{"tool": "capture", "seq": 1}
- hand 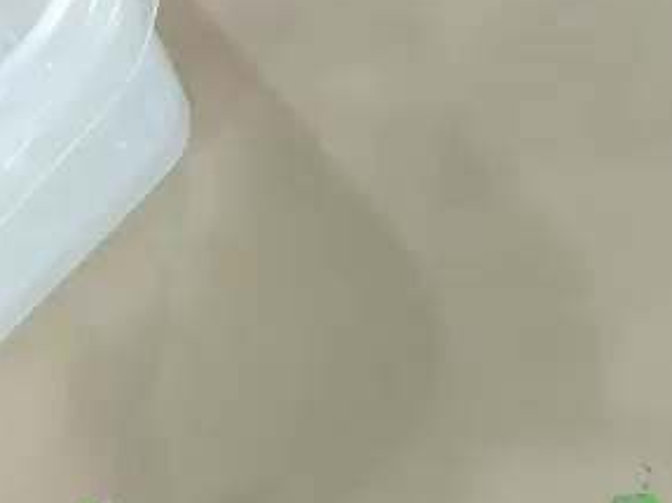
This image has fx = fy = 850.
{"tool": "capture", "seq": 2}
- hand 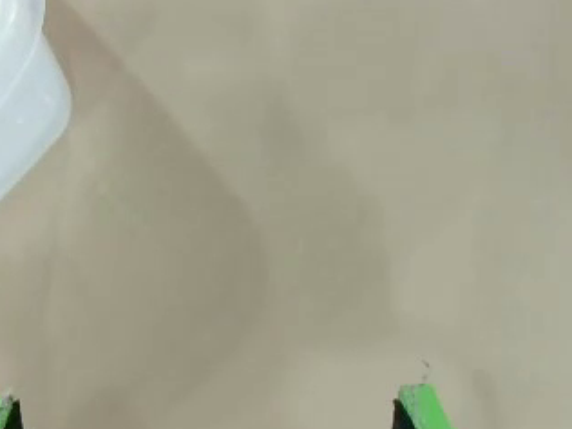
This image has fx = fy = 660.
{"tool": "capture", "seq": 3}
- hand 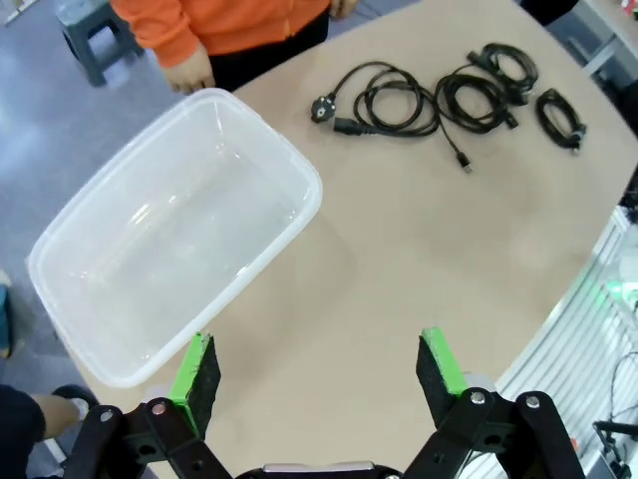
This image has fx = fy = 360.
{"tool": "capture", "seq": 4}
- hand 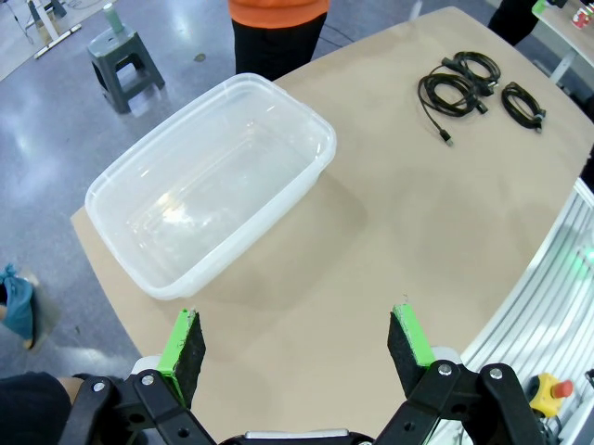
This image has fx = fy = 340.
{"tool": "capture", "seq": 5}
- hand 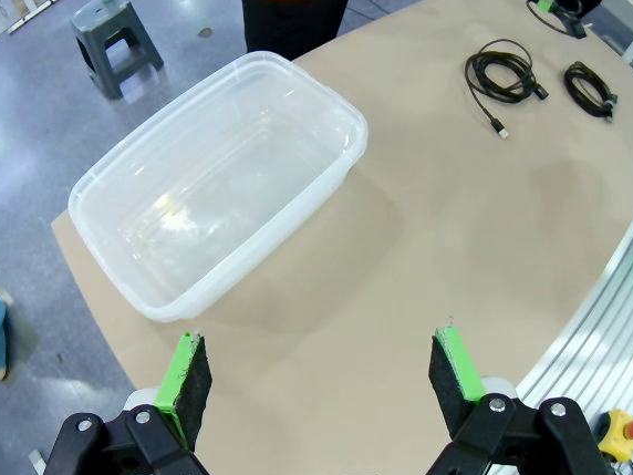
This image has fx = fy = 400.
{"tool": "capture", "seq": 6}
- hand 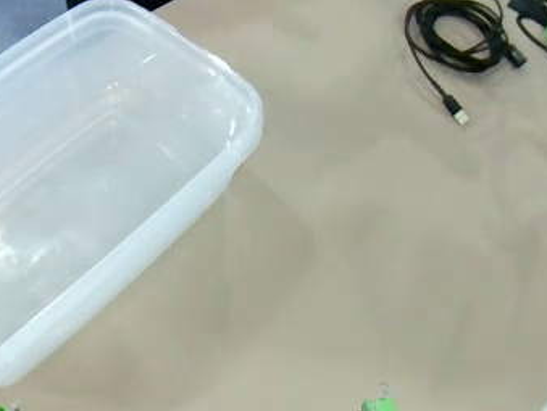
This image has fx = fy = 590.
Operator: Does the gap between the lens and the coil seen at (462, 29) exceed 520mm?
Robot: Yep
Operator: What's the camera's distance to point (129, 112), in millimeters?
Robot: 572
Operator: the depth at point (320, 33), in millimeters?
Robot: 680
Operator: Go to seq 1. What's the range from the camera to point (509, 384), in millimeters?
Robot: 237
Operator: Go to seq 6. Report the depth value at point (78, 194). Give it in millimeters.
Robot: 525
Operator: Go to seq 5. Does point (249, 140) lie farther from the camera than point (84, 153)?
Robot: Nope
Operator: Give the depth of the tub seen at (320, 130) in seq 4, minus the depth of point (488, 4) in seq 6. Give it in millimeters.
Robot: -302
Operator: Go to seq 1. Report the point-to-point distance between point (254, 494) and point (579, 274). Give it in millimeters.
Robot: 115
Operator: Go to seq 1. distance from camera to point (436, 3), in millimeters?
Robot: 260
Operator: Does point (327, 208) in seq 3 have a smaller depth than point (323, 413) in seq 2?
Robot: Nope
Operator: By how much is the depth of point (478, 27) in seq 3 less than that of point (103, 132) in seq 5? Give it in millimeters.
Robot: 1049
